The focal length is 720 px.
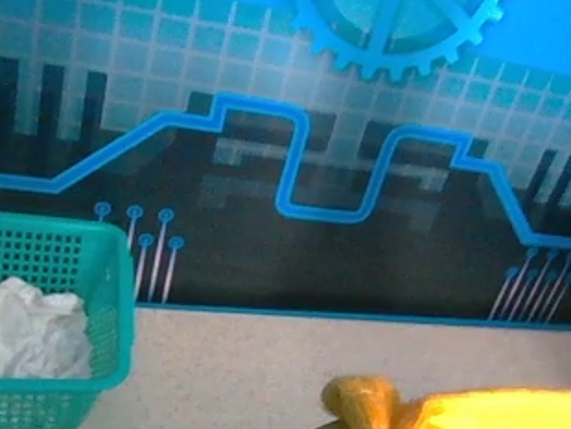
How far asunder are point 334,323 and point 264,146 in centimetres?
27.9

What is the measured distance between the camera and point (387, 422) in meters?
0.085

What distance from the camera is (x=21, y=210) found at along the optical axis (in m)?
0.856

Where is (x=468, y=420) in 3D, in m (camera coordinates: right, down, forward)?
(0.023, 0.026, 0.089)

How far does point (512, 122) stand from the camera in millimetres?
906

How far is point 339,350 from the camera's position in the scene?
947 mm

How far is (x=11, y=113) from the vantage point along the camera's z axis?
31.04 inches

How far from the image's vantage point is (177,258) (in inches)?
36.73

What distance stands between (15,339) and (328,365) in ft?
1.204

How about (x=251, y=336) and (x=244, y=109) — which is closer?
(x=244, y=109)

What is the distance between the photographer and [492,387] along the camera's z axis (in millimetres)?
958

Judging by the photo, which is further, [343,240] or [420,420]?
[343,240]

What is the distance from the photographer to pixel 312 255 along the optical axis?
38.23 inches

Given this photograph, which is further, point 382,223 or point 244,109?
point 382,223

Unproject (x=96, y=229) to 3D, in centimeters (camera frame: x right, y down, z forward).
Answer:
(-21.6, 1.7, 86.4)

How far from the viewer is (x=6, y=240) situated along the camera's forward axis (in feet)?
2.788

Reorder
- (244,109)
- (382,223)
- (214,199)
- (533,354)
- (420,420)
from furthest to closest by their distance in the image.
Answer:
1. (533,354)
2. (382,223)
3. (214,199)
4. (244,109)
5. (420,420)

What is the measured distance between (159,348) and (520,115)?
0.537 meters

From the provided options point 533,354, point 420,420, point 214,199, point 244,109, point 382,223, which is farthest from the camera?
point 533,354

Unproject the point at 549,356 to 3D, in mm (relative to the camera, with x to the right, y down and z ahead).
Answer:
(399, 215, 1047)

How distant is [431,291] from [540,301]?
196mm

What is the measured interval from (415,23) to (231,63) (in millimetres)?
214

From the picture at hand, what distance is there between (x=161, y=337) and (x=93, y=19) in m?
0.378
